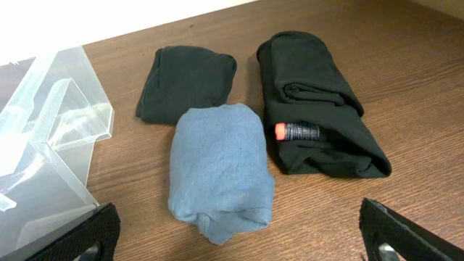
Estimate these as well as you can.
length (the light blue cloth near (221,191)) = 12.6 centimeters.
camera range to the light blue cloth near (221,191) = 18.3 centimeters.
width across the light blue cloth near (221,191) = 8.9 centimeters.
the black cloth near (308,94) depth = 25.9 centimeters.
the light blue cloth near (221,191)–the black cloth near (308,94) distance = 14.8 centimeters.
